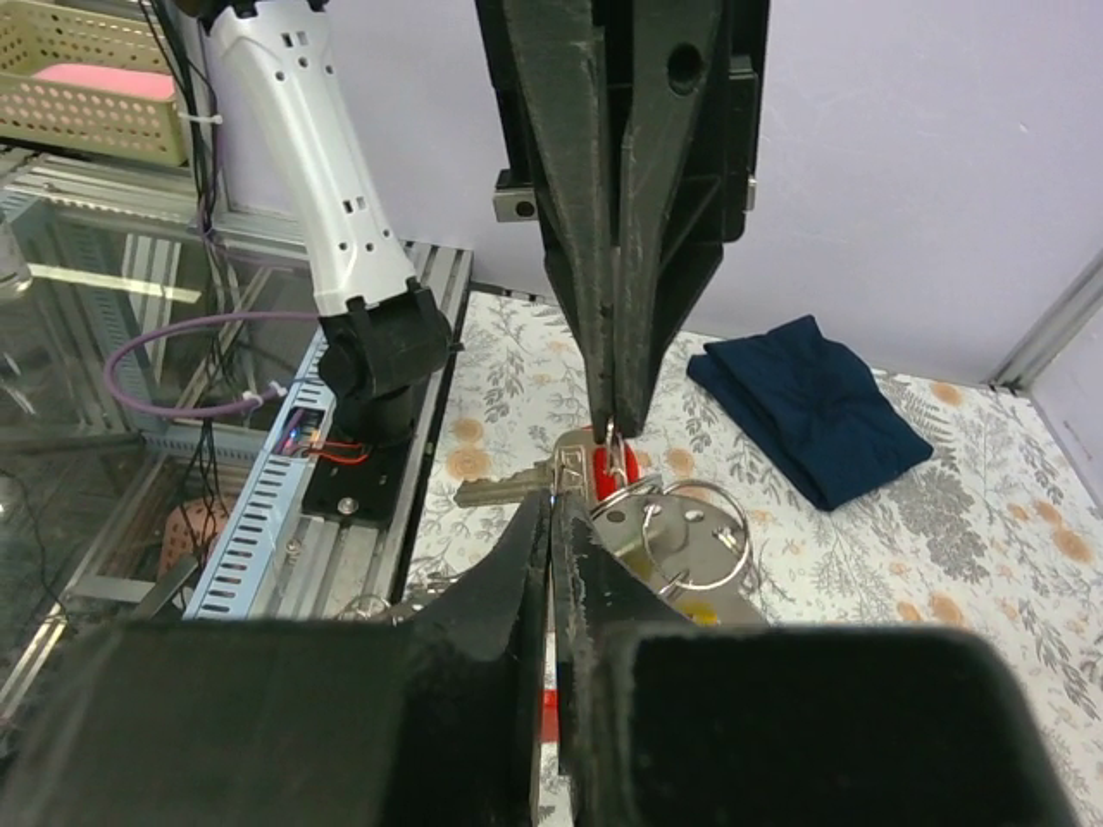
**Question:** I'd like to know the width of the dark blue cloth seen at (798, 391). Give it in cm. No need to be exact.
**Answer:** My estimate is 21 centimetres.

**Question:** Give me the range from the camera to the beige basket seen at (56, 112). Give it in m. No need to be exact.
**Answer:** Looks like 0.77 metres.

